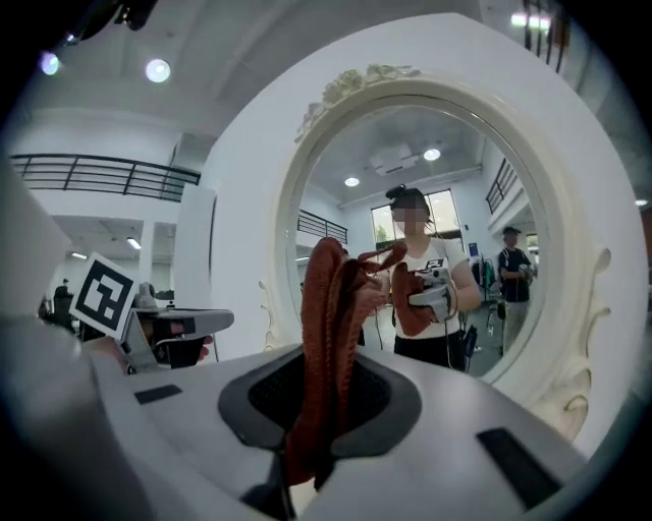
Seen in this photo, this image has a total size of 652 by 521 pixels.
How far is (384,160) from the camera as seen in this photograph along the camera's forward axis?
4.665 metres

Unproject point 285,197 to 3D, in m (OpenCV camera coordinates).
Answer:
(-0.095, -0.162, 0.345)

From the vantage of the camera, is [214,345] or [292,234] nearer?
[292,234]

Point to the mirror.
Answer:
[458, 182]

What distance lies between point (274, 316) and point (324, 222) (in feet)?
20.085

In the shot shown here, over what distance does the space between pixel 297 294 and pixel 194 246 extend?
98.3 centimetres

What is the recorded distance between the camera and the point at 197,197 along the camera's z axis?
87.5 cm

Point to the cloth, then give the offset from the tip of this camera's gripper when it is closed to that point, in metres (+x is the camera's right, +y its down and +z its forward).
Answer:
(328, 336), offset (0.009, -0.012, -0.021)

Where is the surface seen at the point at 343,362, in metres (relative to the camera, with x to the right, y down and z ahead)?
(0.011, 0.056, 0.080)

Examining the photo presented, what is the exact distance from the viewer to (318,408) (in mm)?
77

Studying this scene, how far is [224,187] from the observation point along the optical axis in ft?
2.650

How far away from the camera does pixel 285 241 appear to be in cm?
35.9

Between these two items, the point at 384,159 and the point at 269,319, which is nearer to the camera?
the point at 269,319

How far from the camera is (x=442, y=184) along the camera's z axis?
4752 mm

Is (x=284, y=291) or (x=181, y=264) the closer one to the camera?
(x=284, y=291)

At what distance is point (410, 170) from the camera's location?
4899 mm

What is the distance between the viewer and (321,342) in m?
0.085

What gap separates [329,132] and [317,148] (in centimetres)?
4.7
